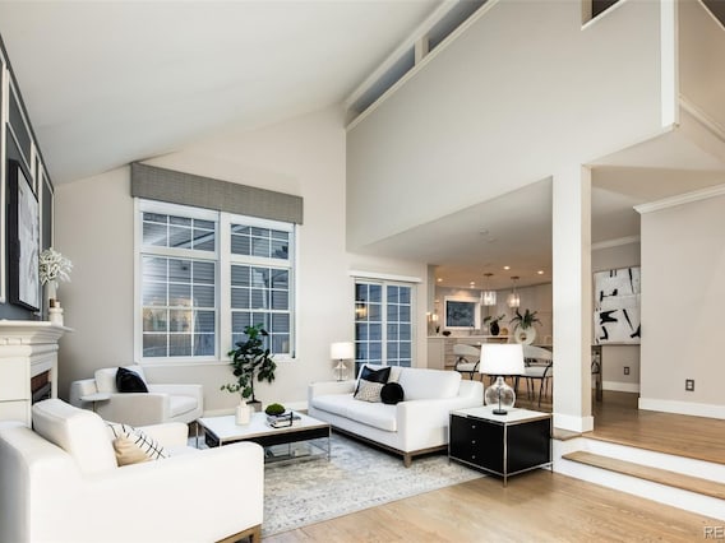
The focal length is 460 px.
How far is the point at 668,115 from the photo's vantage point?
3.36 meters

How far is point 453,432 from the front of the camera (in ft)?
13.6

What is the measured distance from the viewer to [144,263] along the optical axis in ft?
19.7

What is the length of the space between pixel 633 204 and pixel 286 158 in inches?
193

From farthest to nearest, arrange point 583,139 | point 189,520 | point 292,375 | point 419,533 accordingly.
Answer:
1. point 292,375
2. point 583,139
3. point 419,533
4. point 189,520

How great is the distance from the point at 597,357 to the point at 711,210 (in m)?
2.41

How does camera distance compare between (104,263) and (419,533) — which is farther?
(104,263)

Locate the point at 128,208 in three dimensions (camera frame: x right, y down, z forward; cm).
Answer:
(-292, -79, 583)

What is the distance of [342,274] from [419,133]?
2.64 m

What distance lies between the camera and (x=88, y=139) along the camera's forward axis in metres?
4.25

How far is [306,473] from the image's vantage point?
389cm

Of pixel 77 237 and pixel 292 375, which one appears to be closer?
pixel 77 237

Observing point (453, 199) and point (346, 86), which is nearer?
point (453, 199)

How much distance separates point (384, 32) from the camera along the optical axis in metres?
5.83

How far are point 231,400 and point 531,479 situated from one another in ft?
13.7

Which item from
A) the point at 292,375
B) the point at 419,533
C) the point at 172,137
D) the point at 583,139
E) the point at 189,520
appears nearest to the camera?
the point at 189,520

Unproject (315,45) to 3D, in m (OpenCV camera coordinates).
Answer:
(-0.49, -2.40, 4.87)

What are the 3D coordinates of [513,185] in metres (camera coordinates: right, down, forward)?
(1.57, -0.89, 4.70)

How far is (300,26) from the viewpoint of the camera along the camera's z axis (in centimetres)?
422

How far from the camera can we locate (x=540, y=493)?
133 inches

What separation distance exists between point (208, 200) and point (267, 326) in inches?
79.5

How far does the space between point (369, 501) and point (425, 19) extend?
18.7ft

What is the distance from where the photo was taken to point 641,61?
3.57 metres
